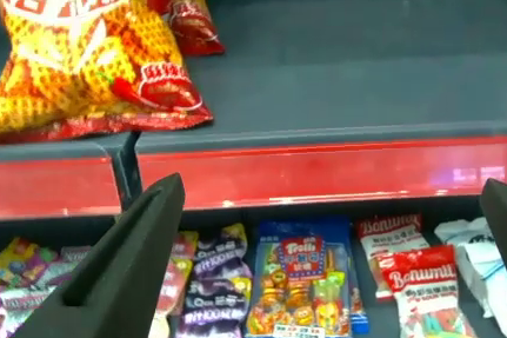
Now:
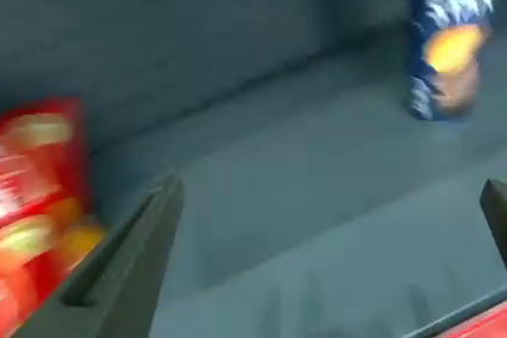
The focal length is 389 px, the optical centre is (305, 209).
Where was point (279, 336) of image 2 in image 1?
[338, 96]
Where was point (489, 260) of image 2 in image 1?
out of view
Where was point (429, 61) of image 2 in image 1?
out of view
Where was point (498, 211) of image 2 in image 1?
on the gripper
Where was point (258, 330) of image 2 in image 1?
[320, 89]
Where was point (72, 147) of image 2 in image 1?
out of view
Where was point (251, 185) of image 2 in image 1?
[349, 17]
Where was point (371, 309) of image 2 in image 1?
[433, 99]
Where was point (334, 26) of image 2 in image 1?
out of view
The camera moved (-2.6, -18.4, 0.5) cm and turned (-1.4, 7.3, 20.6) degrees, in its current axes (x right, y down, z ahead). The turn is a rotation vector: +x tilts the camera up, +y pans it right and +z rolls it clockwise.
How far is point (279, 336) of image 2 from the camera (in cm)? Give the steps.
In image 1: (338, 96)
Lens distortion: small
Corrected for the turn = (338, 96) rotated by (1.4, -7.3, -20.6) degrees = (245, 90)
Parallax in y = 90 − 336 = -246 px
Pixels from centre = 90 − 209 = -119 px
Depth = (focal length × move down − pixels from centre × move ahead) ÷ parallax = (389 × (-18.4) − (-119) × 0.5) ÷ (-246) = (-7157.6 − (-59.5)) ÷ (-246) = -7098.1 ÷ (-246) = 28.9 cm
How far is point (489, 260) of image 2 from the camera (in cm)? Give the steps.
In image 1: out of view, so can't triangulate
Depth ≈ 29.3 cm
